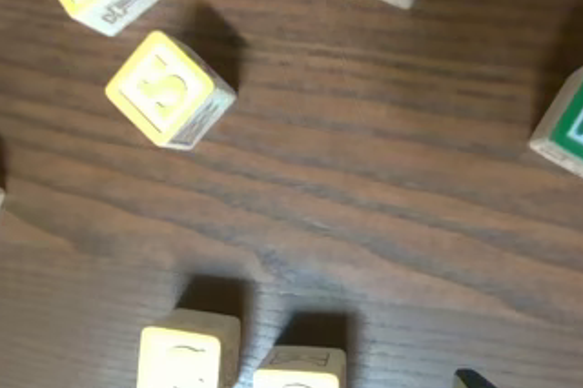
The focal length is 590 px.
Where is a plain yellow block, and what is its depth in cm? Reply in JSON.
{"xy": [186, 367], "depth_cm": 21.0}
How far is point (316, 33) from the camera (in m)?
0.224
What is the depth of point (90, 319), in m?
0.250
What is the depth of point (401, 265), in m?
0.223
